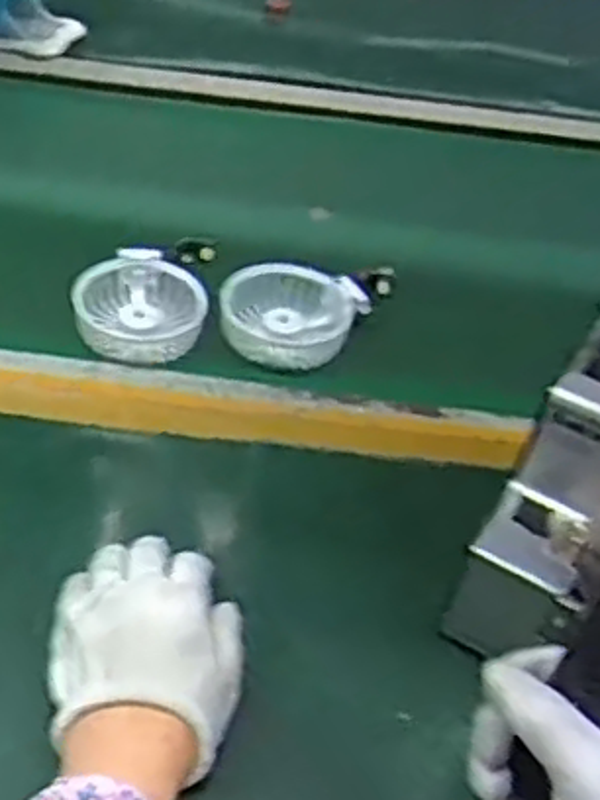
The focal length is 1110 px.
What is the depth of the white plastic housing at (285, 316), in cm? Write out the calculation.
Endpoints: (219, 308), (371, 308)
True size ≈ 10.8 cm
Apparent size = 371 − 219 = 152 px
Depth = focal length × true size ÷ apparent size = 1110 × 10.8 ÷ 152 = 78.9 cm
